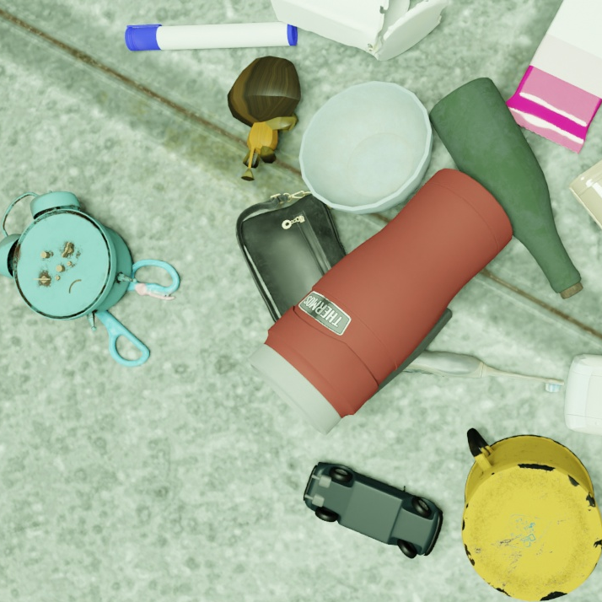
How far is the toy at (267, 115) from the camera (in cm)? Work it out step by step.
Opposite edges: (254, 60), (273, 162)
Actual span across the line of sight ≈ 8.2 cm
Apparent span = √((273 - 254)² + (162 - 60)²) = 104 px
Focal length ≈ 770 px
Depth = focal length · actual span / apparent span = 770 · 8.2 / 104 = 60.7 cm
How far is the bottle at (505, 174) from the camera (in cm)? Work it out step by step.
Opposite edges: (453, 90), (575, 294)
Actual span across the line of sight ≈ 17.9 cm
Apparent span = √((575 - 453)² + (294 - 90)²) = 238 px
Depth = focal length · actual span / apparent span = 770 · 17.9 / 238 = 57.9 cm
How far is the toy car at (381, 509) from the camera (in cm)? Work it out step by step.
Opposite edges: (306, 483), (438, 535)
Actual span across the line of sight ≈ 11.3 cm
Apparent span = √((438 - 306)² + (535 - 483)²) = 142 px
Depth = focal length · actual span / apparent span = 770 · 11.3 / 142 = 61.3 cm
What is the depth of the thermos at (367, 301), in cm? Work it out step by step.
Opposite edges: (282, 397), (492, 194)
Actual span across the line of sight ≈ 21.4 cm
Apparent span = √((492 - 282)² + (397 - 194)²) = 292 px
Depth = focal length · actual span / apparent span = 770 · 21.4 / 292 = 56.4 cm
